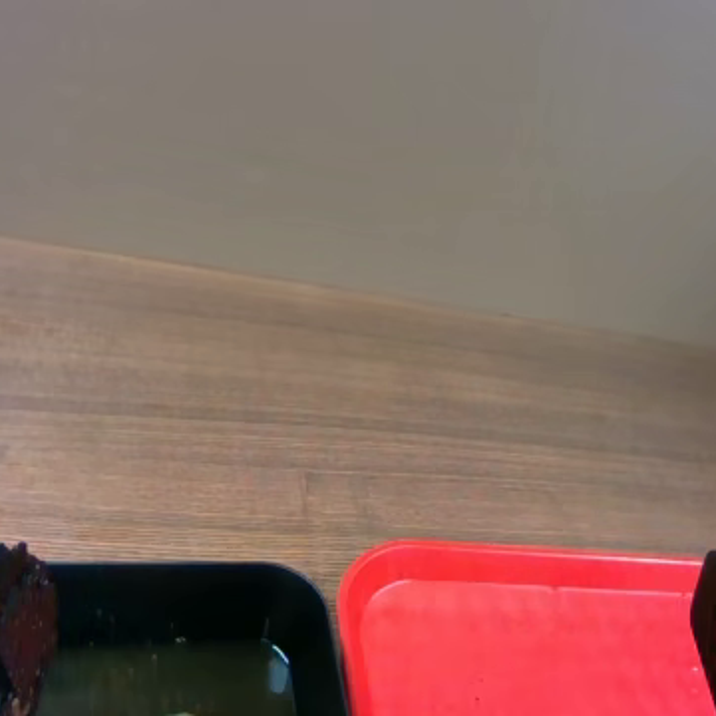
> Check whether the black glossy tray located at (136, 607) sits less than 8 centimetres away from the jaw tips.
No
